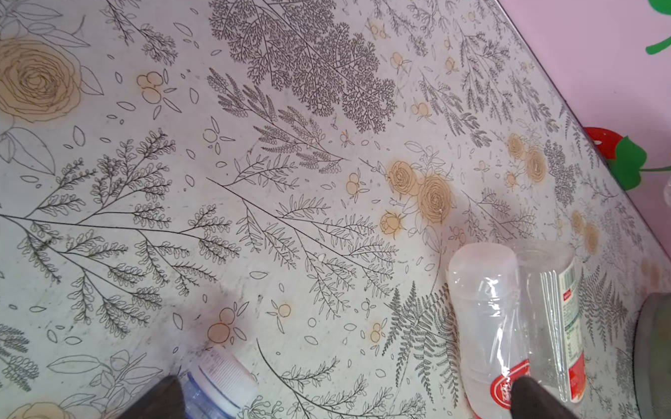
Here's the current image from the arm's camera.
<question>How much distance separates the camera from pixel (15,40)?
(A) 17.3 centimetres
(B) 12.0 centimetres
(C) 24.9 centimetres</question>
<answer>A</answer>
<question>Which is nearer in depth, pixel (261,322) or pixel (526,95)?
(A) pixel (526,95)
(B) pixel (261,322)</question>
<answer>B</answer>
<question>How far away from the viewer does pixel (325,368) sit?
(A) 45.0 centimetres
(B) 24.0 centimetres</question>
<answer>B</answer>
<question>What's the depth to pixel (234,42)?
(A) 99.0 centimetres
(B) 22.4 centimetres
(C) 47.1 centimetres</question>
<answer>B</answer>
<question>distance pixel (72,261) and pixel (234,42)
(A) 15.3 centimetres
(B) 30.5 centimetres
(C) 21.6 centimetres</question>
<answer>A</answer>
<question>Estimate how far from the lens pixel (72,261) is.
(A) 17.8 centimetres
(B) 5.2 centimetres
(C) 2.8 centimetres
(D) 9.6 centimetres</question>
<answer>A</answer>
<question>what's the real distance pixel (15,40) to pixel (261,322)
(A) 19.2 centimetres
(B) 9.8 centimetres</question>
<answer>A</answer>
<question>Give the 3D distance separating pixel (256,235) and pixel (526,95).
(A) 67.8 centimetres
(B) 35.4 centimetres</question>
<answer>B</answer>
